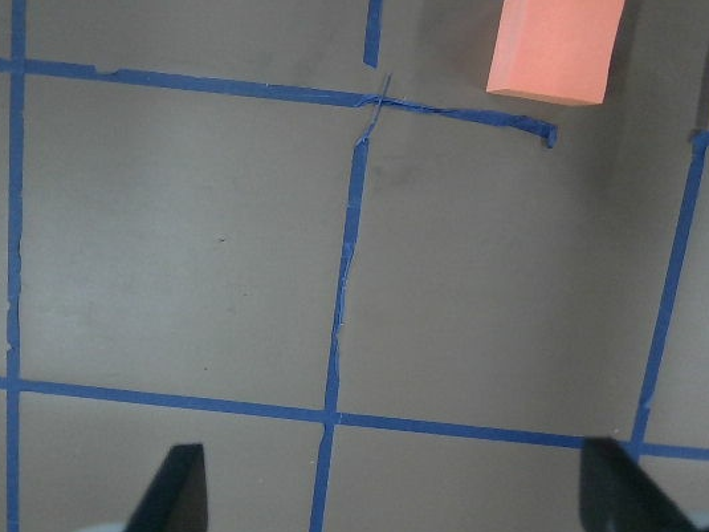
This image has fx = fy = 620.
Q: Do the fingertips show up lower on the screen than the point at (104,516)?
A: no
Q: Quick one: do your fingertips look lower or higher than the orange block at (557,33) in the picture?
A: lower
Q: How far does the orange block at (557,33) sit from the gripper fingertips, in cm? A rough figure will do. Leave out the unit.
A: 29
